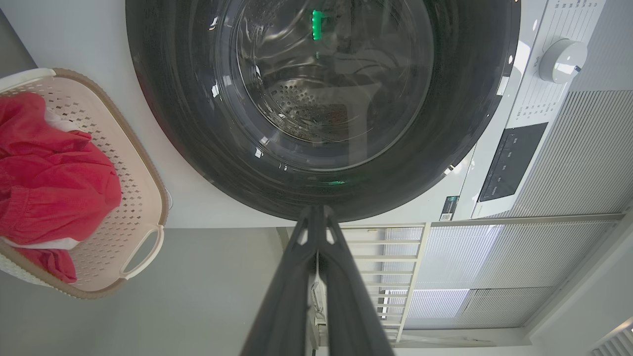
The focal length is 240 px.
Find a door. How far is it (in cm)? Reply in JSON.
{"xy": [465, 98], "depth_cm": 31.9}
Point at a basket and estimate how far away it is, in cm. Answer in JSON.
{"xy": [143, 163], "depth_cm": 43.7}
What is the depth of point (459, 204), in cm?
48.1
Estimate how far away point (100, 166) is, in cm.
37.8
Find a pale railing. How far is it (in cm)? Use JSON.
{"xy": [394, 273], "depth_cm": 207.0}
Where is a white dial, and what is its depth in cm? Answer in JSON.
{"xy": [561, 59], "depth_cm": 31.7}
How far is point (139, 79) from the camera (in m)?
0.32
